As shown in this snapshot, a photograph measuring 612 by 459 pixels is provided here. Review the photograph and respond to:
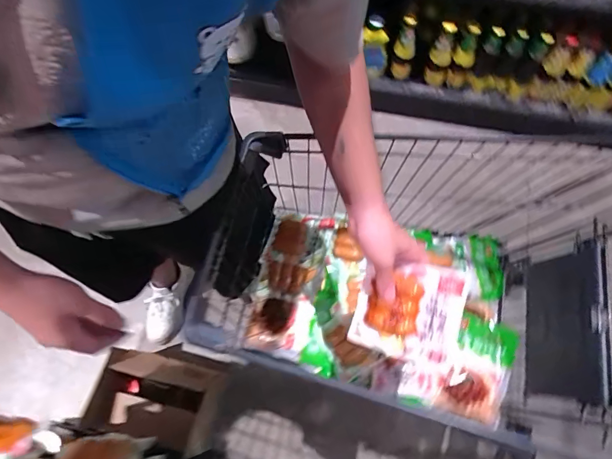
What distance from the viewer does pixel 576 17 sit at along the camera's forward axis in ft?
3.698

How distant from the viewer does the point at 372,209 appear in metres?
0.495

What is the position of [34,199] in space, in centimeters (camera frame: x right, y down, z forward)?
(-26.6, -2.9, 39.9)

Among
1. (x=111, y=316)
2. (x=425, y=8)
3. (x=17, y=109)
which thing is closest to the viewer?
(x=17, y=109)

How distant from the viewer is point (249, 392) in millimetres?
1261

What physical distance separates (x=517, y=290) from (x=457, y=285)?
86.6cm

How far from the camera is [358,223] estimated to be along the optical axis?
0.509 metres

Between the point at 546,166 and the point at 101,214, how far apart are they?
62.5 centimetres

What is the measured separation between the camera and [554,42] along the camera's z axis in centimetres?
119.8

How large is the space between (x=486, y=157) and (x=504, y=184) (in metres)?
0.083

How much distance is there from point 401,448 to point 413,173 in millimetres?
871

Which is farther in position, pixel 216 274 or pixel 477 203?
pixel 477 203

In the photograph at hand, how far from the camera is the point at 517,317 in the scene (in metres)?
1.193

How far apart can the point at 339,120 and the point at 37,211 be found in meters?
0.383

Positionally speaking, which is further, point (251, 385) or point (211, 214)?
point (251, 385)

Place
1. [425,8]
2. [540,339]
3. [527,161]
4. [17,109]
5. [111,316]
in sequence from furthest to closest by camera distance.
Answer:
[425,8], [540,339], [527,161], [111,316], [17,109]

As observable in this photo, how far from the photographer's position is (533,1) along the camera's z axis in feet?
3.653

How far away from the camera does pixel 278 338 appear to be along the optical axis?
2.630 feet

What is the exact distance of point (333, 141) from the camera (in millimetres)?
499

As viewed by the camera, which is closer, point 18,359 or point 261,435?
point 261,435

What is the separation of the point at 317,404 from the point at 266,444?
18.9cm

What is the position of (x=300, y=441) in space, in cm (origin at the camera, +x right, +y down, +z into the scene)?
(-1.5, 64.0, 118.8)

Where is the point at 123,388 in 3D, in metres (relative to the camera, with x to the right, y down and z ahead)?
(-0.510, 0.448, 1.130)
